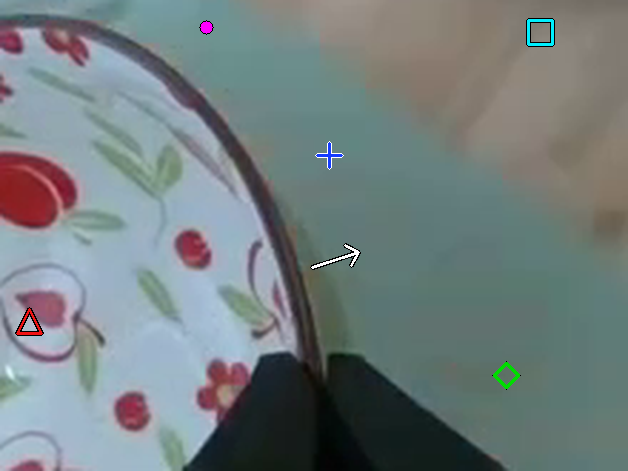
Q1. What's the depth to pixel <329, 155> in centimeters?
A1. 21.3cm.

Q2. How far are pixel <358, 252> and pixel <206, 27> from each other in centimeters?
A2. 7.0cm.

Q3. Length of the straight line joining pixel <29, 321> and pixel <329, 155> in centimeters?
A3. 8.1cm.

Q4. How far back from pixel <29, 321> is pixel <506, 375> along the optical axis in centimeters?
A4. 2.9cm.

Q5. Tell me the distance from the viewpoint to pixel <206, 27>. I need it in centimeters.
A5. 23.1cm.

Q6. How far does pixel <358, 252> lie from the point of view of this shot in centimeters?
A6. 20.9cm.

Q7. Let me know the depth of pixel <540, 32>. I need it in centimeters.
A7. 34.3cm.

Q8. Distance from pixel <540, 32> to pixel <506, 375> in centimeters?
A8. 18.7cm.

